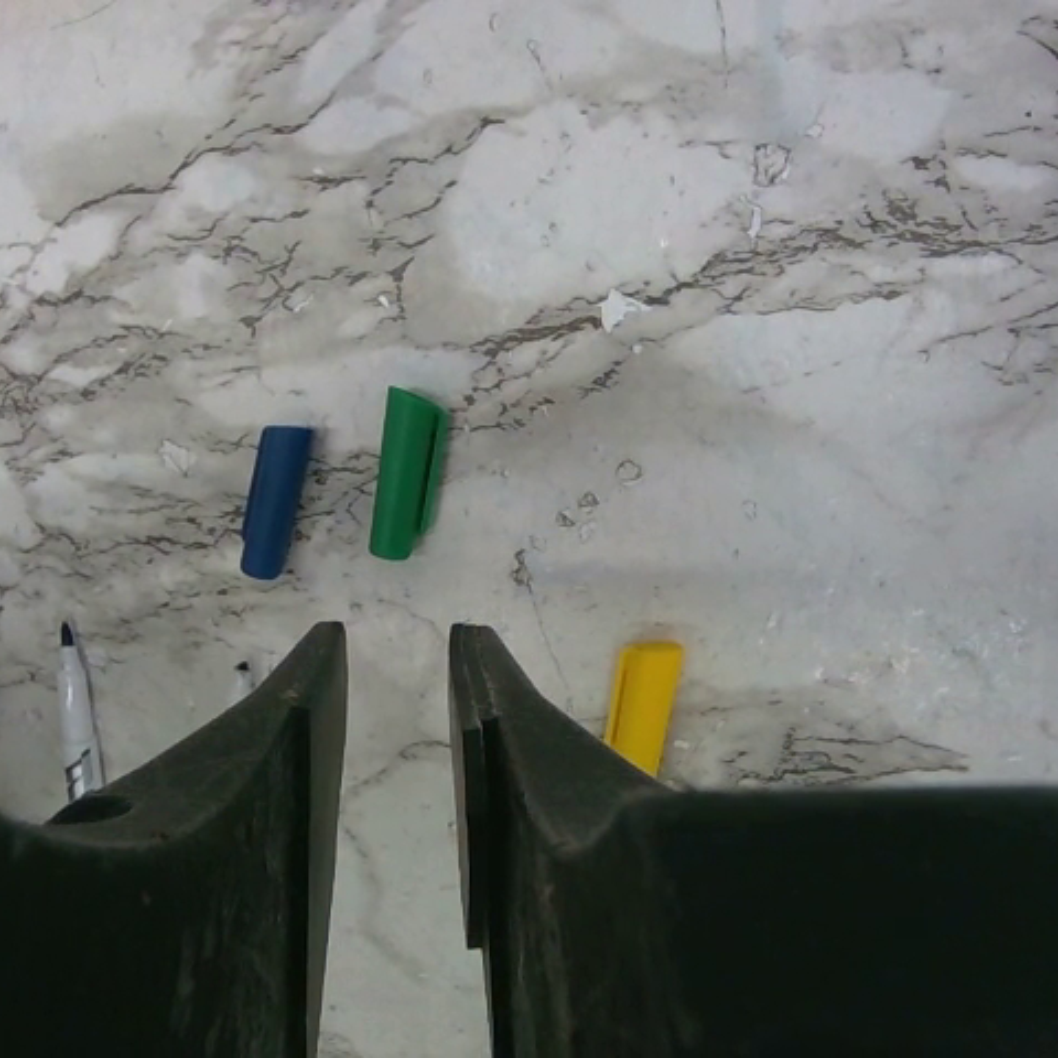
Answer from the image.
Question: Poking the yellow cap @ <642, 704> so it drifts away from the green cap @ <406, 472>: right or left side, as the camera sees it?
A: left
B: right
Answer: A

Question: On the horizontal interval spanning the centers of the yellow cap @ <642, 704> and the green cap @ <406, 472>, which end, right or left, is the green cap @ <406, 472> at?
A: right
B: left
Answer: B

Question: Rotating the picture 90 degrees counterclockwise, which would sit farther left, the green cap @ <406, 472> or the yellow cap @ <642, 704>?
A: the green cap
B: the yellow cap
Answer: A

